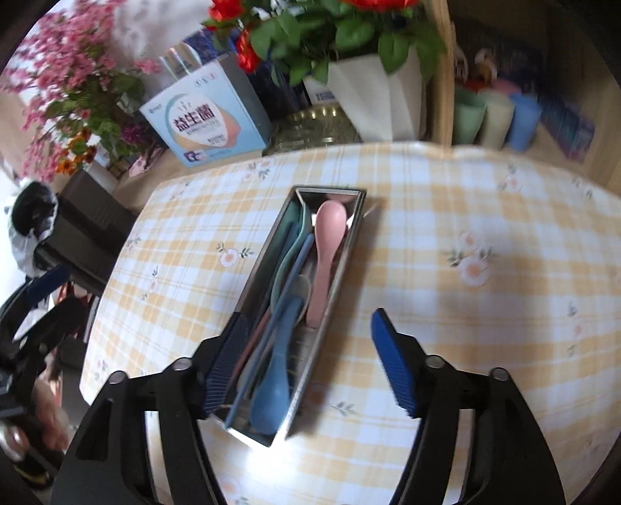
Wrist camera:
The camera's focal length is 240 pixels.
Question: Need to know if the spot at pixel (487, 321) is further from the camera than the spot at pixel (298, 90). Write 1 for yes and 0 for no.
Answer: 0

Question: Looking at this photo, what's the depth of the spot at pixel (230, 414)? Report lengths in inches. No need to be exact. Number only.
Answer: 7

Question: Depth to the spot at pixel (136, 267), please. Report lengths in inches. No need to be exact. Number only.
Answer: 16

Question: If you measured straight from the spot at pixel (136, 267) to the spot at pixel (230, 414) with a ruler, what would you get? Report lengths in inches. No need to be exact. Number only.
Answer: 15

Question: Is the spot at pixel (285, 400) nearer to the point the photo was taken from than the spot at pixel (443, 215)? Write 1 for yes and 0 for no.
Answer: 1

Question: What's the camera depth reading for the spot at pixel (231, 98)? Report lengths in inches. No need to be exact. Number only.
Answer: 15

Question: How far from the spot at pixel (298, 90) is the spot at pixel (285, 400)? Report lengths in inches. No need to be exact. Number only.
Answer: 25

